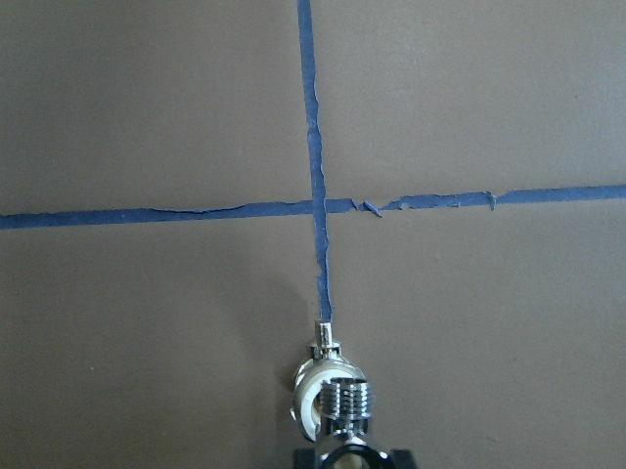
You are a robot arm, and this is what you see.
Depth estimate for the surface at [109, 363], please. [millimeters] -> Approximately 297 mm
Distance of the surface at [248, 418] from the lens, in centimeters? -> Approximately 29.8 cm
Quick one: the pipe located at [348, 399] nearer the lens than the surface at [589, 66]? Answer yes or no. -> Yes
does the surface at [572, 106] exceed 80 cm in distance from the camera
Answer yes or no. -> No
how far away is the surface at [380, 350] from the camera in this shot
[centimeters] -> Approximately 31.0 cm
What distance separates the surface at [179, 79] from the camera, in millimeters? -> Approximately 327 mm
